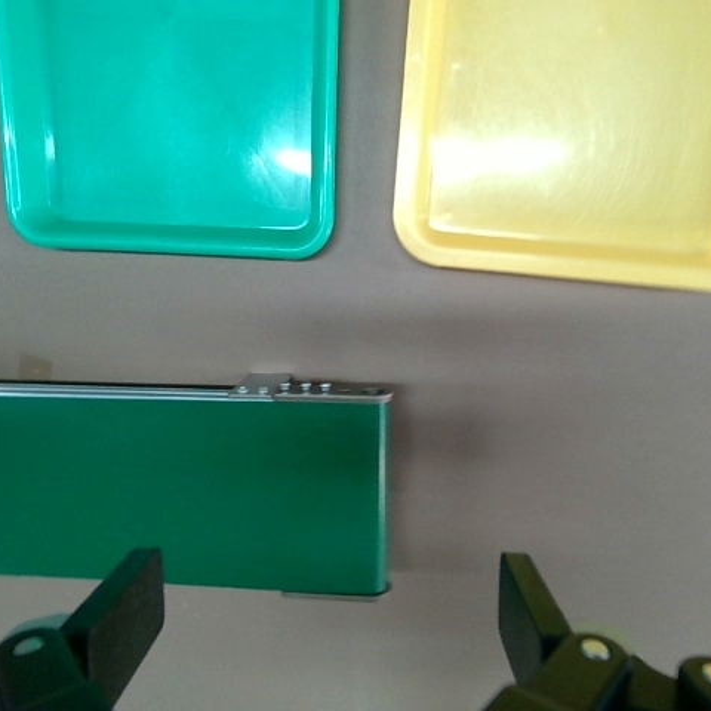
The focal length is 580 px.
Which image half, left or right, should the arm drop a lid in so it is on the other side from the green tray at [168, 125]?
Right
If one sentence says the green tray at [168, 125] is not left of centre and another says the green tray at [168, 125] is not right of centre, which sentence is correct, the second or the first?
The second
